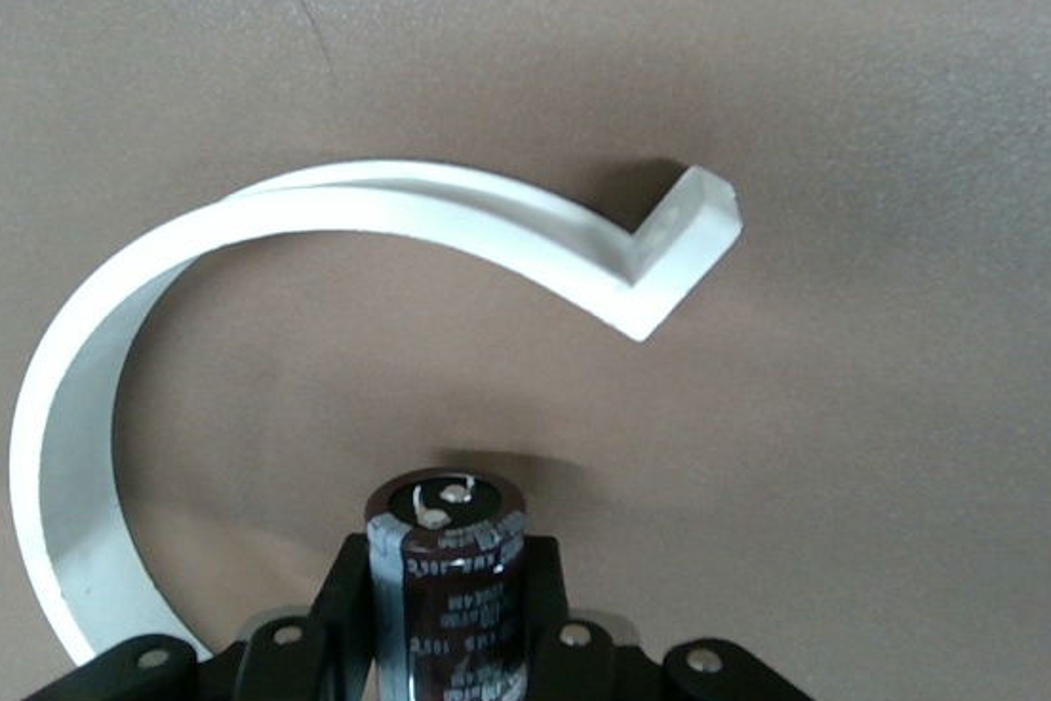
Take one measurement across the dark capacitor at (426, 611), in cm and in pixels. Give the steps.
Physical span ≈ 2.7 cm
Endpoints: (373, 613), (524, 610)
Span in pixels = √((524 − 373)² + (613 − 610)²) = 151 px
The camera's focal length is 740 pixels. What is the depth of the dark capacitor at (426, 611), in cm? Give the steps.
Distance = focal length × physical span / span in pixels = 740 × 2.7 / 151 = 13.2 cm
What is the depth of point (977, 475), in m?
0.150
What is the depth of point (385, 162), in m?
0.138
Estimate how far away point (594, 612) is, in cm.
17.0
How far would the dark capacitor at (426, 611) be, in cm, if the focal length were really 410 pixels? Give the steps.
Distance = focal length × physical span / span in pixels = 410 × 2.7 / 151 = 7.3 cm
